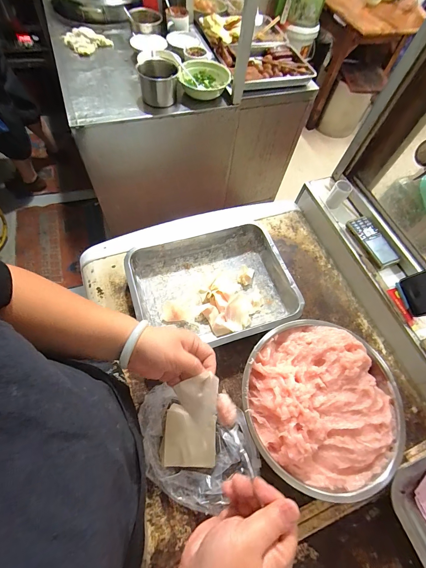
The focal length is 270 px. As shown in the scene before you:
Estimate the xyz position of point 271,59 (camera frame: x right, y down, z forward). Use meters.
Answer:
(0.264, -1.014, 1.204)

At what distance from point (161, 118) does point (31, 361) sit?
3.595ft

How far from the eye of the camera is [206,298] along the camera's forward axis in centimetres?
53.0

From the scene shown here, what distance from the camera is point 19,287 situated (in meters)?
0.326

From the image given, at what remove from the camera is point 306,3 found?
174.6cm

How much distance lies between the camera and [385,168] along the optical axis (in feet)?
1.968

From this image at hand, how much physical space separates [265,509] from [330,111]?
283.6 centimetres

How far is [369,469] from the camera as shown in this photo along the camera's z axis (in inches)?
14.12

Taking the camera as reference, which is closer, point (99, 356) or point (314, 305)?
point (99, 356)

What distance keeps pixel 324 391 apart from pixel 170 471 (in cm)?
25.9

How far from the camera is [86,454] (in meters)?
0.215

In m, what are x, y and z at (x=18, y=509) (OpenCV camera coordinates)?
(-0.126, 0.146, 0.171)

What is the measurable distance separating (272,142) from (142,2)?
0.874 m

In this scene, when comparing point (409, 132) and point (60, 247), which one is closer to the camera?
point (409, 132)

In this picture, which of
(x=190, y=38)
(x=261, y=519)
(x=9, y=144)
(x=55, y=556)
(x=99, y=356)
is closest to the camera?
(x=55, y=556)

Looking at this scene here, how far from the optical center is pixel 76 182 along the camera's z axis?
1811 millimetres

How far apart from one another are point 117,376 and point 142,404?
6.3 centimetres

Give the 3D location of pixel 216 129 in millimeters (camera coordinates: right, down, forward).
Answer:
(17, -694, 1197)

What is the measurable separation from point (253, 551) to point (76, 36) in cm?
169.9

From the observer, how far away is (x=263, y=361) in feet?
1.371

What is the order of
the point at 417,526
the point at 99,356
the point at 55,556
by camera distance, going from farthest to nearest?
the point at 417,526 > the point at 99,356 > the point at 55,556

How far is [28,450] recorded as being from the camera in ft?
0.621

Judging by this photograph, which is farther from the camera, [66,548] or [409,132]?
[409,132]
